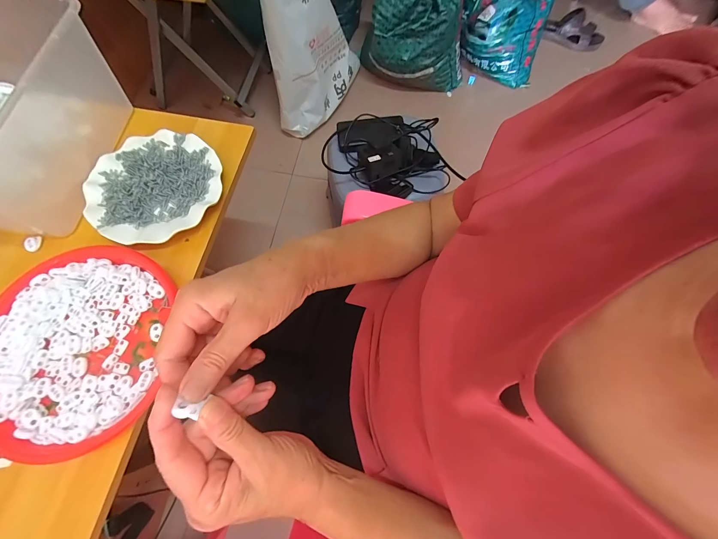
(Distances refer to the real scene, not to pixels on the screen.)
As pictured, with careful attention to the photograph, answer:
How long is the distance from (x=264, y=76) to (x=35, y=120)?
0.843m

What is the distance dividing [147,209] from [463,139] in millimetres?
1211

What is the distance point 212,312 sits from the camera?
0.207 m

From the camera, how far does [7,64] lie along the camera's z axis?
456 mm

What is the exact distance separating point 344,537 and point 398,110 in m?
1.237

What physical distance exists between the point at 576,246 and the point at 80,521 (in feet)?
1.794

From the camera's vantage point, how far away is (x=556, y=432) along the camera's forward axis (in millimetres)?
175

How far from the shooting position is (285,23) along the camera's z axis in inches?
28.70

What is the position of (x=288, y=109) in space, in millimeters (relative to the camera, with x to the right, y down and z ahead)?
(-220, -501, 956)

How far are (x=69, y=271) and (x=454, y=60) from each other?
115.7 cm

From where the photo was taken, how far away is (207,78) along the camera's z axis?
954 mm

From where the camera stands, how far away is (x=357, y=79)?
1067 mm

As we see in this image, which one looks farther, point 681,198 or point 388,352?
point 388,352

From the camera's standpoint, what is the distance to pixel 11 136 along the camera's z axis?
0.460m

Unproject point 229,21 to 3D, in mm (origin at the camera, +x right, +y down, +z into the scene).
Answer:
(-407, -777, 956)

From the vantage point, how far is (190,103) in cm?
107.2

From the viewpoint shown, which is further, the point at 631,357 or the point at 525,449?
the point at 525,449

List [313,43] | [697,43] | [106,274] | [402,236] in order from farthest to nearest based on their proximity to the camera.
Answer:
[313,43] > [106,274] > [402,236] > [697,43]

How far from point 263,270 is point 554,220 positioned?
206 millimetres

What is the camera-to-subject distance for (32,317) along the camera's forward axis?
0.368 meters

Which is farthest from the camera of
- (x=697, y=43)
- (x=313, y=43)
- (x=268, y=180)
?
(x=268, y=180)

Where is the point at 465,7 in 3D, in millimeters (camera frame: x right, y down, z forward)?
(315, -775, 903)

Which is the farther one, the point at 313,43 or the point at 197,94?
the point at 197,94
